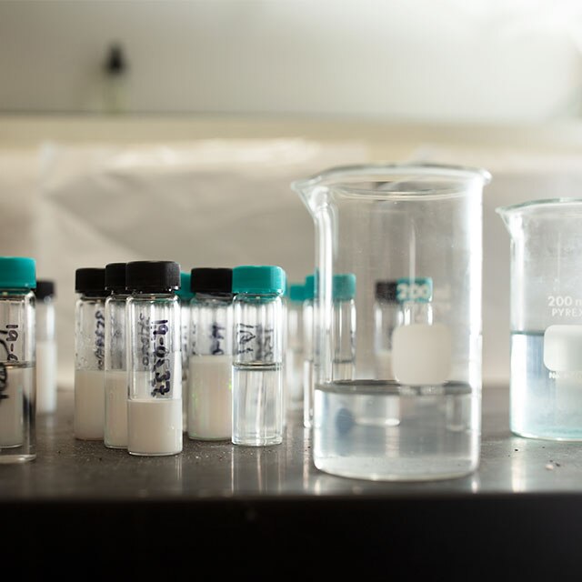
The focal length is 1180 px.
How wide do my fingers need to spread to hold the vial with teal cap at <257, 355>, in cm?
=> Best guess: 2.0 centimetres.
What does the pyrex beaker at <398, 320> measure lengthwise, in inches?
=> Roughly 4.3 inches.
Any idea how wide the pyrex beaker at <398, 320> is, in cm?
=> 5.7 centimetres wide.
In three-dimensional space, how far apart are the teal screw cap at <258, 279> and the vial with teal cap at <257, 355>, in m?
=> approx 0.035 metres
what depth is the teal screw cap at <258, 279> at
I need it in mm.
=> Estimated at 461 millimetres.
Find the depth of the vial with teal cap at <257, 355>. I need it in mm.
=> Roughly 477 millimetres.
